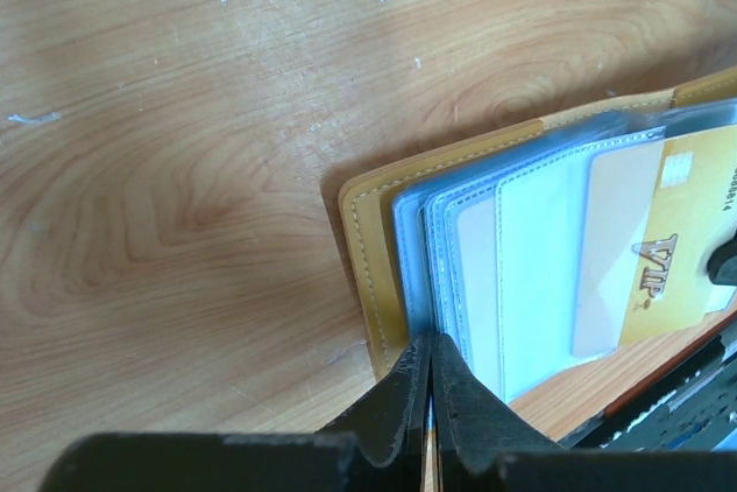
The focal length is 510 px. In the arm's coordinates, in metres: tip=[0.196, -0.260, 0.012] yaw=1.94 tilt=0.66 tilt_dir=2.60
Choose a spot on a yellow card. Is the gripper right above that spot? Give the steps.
Yellow card: pixel (710, 157)
Spot straight below the gripper: (415, 330)
Error right in the image ≈ 0.078 m
Error up in the image ≈ 0.051 m
Image right, in the arm's axes = (cos(yaw), sin(yaw)) = (cos(1.94), sin(1.94)) = (-0.361, 0.933)
Image up, in the arm's axes = (-sin(yaw), cos(yaw)) = (-0.933, -0.361)
Move = error right · image right + error up · image up = 0.078 · (-0.361, 0.933) + 0.051 · (-0.933, -0.361) = (-0.076, 0.054) m
Goal = tip + move = (0.196, -0.260) + (-0.076, 0.054) = (0.120, -0.206) m
Distance to move = √((-0.076)² + 0.054²) = 0.093 m
Lined up (within 0.02 m)? 0.093 ≥ 0.02, so no
